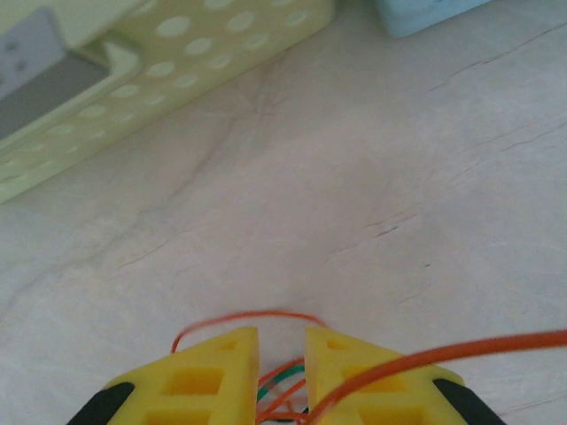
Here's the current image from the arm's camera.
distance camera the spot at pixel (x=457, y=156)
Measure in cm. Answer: 12.5 centimeters.
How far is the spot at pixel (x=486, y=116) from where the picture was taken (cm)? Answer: 12.2 centimeters.
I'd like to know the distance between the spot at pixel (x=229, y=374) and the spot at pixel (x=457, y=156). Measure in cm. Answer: 10.8 centimeters.
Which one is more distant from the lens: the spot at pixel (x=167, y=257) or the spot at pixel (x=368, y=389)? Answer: The spot at pixel (x=167, y=257).
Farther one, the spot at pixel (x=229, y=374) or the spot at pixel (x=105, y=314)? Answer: The spot at pixel (x=105, y=314).
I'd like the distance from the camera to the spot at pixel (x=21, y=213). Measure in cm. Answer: 17.5 centimeters.
